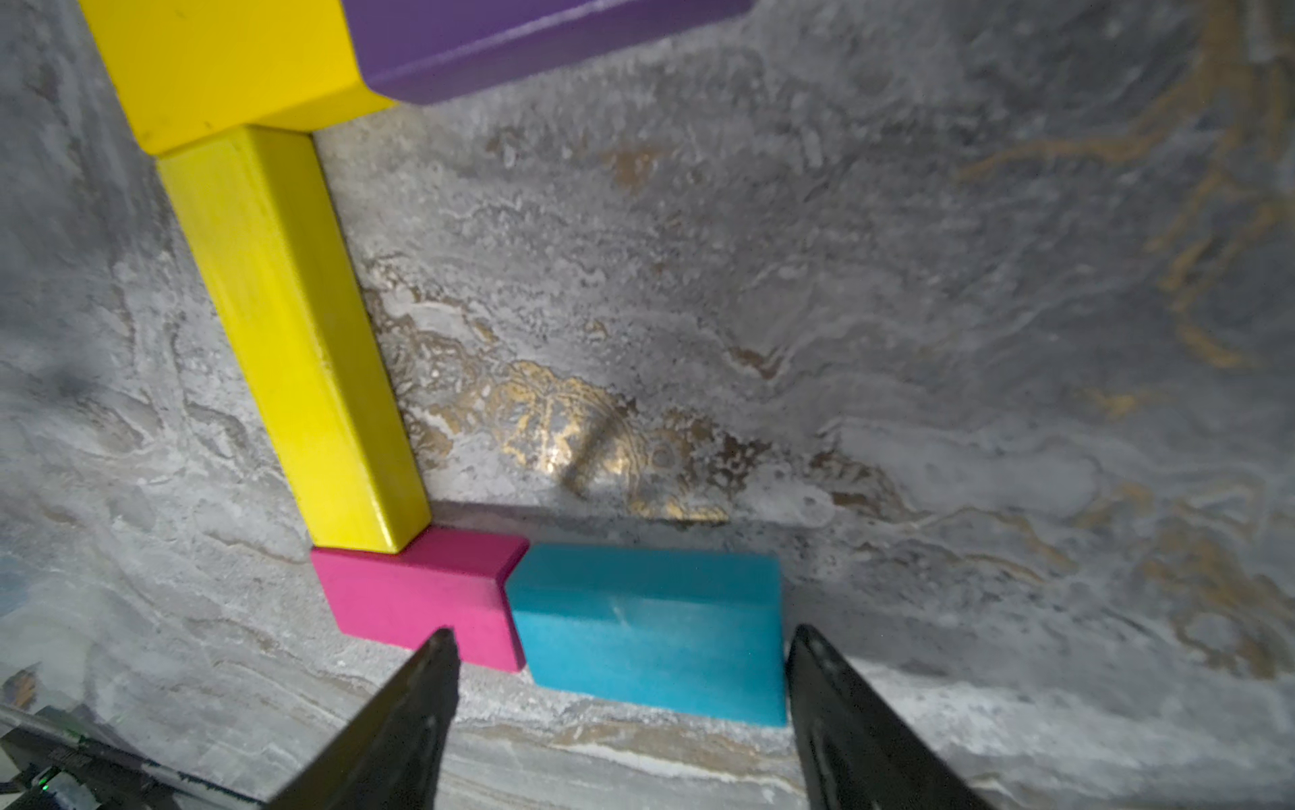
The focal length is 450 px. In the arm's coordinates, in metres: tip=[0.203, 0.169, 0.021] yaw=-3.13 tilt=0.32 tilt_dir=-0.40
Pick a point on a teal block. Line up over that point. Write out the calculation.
Teal block: at (644, 624)
Going straight down, the gripper lands at: (633, 646)
Offset right in the image ≈ 0.002 m
Offset up in the image ≈ 0.006 m
Image right, in the arm's axes = (cos(yaw), sin(yaw)) = (cos(-3.13), sin(-3.13)) = (-1.000, -0.012)
Image up, in the arm's axes = (-sin(yaw), cos(yaw)) = (0.012, -1.000)
Move = offset right * image right + offset up * image up = 0.002 * (-1.000, -0.012) + 0.006 * (0.012, -1.000) = (-0.002, -0.006) m
New position = tip + move = (0.203, 0.169) + (-0.002, -0.006) = (0.201, 0.163) m
Distance to move = sqrt((-0.002)^2 + (-0.006)^2) = 0.006 m
Lined up to begin with (within 0.02 m)? 0.006 < 0.02, so yes
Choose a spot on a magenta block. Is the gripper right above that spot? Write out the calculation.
Magenta block: at (421, 595)
Going straight down, the gripper lands at: (633, 646)
Offset right in the image ≈ -0.056 m
Offset up in the image ≈ -0.003 m
Image right, in the arm's axes = (cos(yaw), sin(yaw)) = (cos(-3.13), sin(-3.13)) = (-1.000, -0.012)
Image up, in the arm's axes = (-sin(yaw), cos(yaw)) = (0.012, -1.000)
Move = offset right * image right + offset up * image up = -0.056 * (-1.000, -0.012) + (-0.003) * (0.012, -1.000) = (0.056, 0.004) m
New position = tip + move = (0.203, 0.169) + (0.056, 0.004) = (0.259, 0.173) m
Distance to move = sqrt(0.056^2 + 0.004^2) = 0.056 m
Lined up (within 0.02 m)? 0.056 >= 0.02, so no
